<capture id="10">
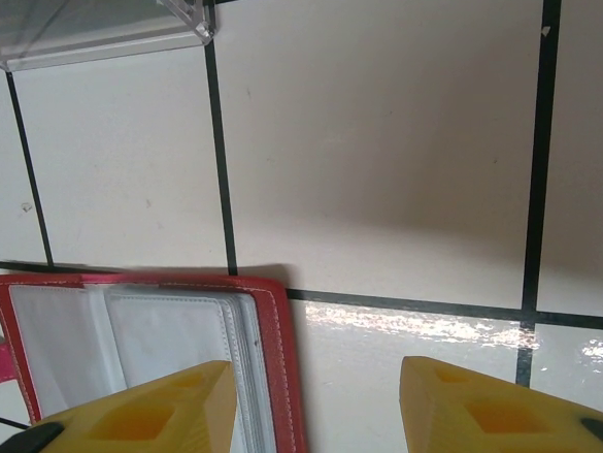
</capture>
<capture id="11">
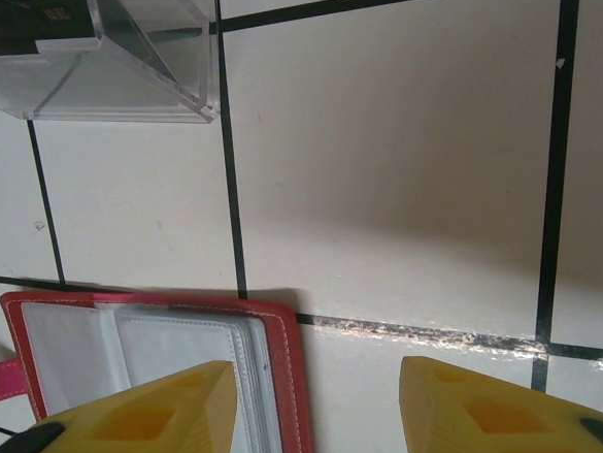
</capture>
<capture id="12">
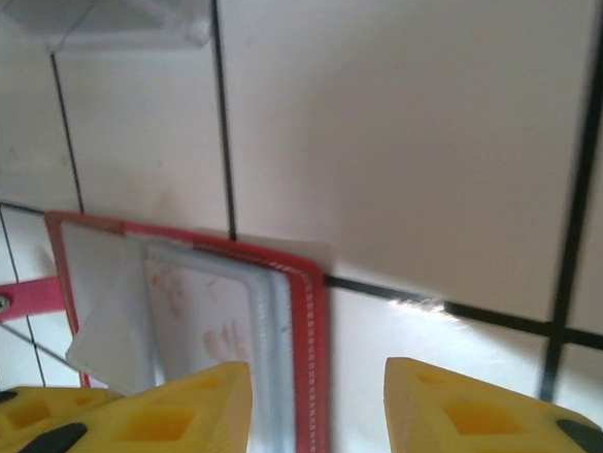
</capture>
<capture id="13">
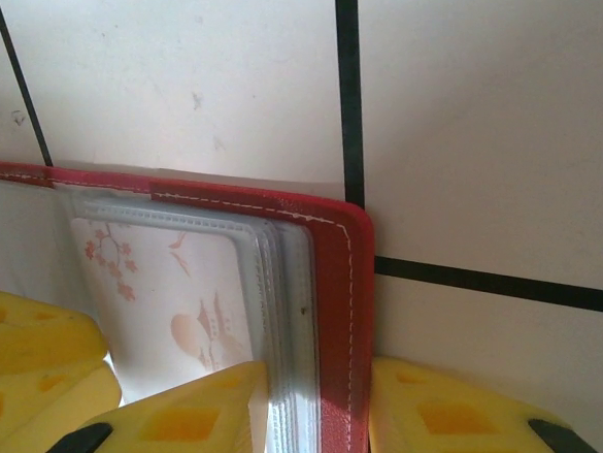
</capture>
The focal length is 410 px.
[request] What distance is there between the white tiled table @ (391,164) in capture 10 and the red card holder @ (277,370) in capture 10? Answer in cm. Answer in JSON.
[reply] {"estimate_cm": 8.4}
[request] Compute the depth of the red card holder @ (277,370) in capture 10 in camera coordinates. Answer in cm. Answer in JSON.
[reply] {"estimate_cm": 14.8}
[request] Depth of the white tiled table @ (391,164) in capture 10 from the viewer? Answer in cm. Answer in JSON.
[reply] {"estimate_cm": 12.3}
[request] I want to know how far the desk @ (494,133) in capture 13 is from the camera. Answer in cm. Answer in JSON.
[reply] {"estimate_cm": 6.2}
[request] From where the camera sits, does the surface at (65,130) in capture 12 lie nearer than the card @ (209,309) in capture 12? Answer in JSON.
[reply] {"estimate": false}
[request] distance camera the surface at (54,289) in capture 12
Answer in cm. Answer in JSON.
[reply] {"estimate_cm": 22.7}
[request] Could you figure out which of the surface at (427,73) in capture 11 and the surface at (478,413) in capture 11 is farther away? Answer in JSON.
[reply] {"estimate": "surface at (427,73) in capture 11"}
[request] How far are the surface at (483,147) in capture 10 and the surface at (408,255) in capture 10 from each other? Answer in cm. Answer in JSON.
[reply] {"estimate_cm": 3.9}
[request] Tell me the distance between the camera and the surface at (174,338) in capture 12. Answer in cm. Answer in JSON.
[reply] {"estimate_cm": 16.3}
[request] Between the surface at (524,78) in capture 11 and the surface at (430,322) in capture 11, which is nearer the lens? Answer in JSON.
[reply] {"estimate": "surface at (524,78) in capture 11"}
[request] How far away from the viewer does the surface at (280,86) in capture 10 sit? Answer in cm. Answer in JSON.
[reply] {"estimate_cm": 13.0}
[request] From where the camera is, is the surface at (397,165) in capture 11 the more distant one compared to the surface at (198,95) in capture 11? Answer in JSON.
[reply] {"estimate": false}
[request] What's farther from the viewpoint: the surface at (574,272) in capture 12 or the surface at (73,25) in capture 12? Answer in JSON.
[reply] {"estimate": "surface at (73,25) in capture 12"}
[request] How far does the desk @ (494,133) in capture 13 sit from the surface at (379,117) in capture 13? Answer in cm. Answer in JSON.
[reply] {"estimate_cm": 1.8}
